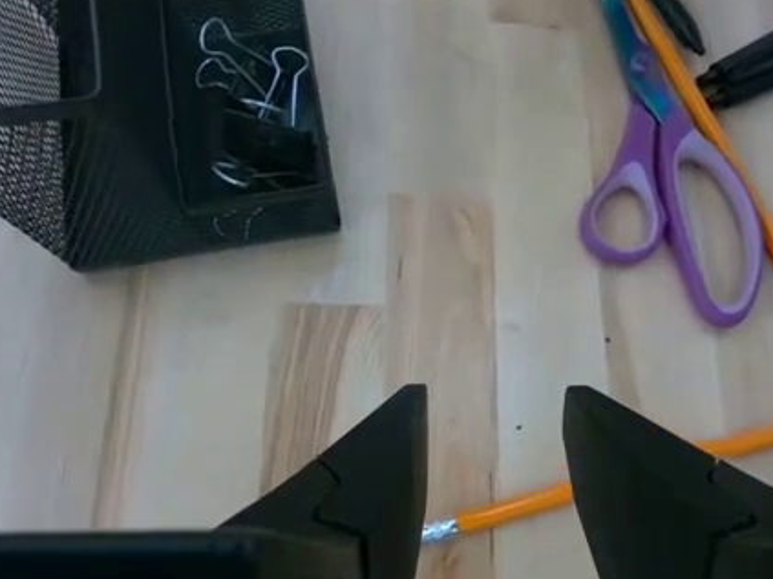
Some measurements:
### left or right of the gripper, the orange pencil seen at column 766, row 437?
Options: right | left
right

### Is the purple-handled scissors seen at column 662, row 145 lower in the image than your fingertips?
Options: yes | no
no

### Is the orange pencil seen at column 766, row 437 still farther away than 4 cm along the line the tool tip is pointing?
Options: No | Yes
Yes

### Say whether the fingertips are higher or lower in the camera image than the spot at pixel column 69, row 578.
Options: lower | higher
higher

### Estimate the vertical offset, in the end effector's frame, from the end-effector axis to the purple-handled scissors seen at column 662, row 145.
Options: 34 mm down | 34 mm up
34 mm up

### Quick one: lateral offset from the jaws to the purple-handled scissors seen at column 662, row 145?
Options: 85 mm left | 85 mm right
85 mm right

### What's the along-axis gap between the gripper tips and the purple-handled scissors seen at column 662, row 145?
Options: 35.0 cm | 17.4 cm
17.4 cm

